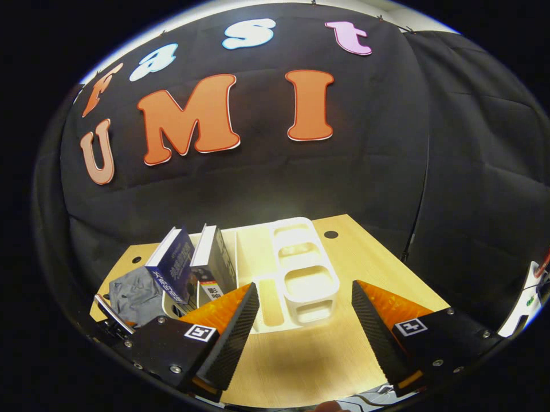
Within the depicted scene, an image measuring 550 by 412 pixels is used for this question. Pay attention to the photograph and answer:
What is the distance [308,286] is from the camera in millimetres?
296

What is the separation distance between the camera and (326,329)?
0.957ft

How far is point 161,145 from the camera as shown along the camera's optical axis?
19.96 inches

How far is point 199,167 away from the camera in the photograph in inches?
22.88

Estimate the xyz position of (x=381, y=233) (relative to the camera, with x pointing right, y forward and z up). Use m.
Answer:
(0.520, 0.785, -0.155)

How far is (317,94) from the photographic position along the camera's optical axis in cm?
49.4

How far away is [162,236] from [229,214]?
352 mm

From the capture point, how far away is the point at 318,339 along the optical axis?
27.1 cm

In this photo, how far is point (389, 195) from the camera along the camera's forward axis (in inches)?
27.31

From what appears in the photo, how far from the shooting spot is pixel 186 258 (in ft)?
1.162

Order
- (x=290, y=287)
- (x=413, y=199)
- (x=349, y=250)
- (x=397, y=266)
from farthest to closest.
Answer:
(x=413, y=199)
(x=349, y=250)
(x=397, y=266)
(x=290, y=287)

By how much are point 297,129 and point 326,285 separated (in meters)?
0.525

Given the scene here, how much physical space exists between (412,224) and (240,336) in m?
0.971

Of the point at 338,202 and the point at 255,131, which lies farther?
the point at 338,202

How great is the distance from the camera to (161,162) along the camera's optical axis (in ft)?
1.773

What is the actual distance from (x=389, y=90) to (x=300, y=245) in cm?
74.4

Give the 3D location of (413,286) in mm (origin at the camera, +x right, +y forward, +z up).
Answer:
(346, 324, -237)

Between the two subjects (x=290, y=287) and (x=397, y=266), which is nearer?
(x=290, y=287)

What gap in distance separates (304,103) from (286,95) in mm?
65

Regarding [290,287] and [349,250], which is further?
[349,250]

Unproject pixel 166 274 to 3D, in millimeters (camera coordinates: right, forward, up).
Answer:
(-193, 257, -132)

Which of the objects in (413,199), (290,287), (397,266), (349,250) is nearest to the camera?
(290,287)

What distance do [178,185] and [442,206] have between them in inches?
43.47
